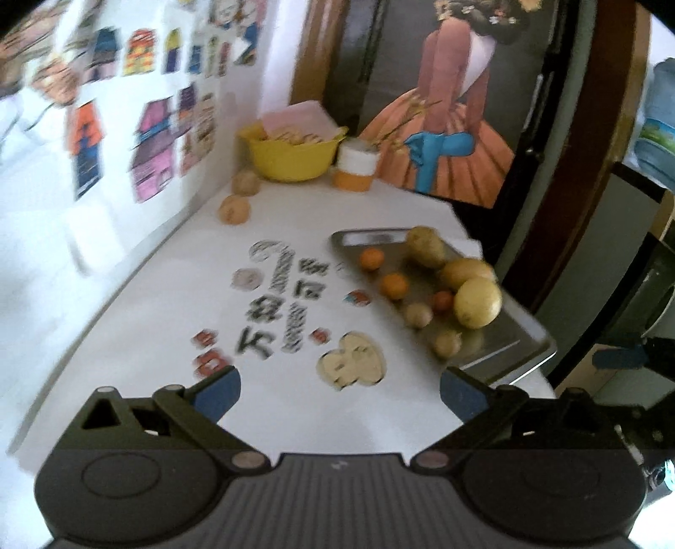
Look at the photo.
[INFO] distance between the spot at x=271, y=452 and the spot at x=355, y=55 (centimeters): 95.1
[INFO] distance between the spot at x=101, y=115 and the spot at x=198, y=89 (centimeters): 17.9
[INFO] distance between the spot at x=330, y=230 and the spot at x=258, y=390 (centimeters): 29.9
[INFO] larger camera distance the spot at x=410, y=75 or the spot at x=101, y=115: spot at x=410, y=75
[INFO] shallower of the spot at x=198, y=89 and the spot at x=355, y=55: spot at x=198, y=89
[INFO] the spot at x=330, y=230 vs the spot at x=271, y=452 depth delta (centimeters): 27.8
